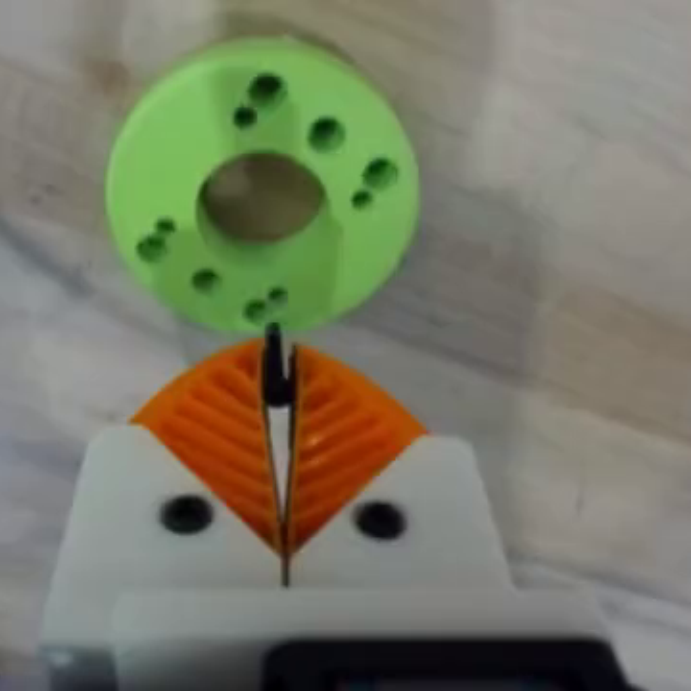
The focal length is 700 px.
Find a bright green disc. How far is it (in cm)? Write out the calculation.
Pixel: (263, 96)
Endpoints: (108, 185), (417, 185)
Apparent span = 417 - 108 = 309 px
True span ~ 8.6 cm
Distance from the camera = focal length * true span / apparent span = 700 * 8.6 / 309 = 19.5 cm
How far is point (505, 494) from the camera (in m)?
0.300
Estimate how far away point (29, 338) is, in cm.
25.0
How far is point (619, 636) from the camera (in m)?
0.362
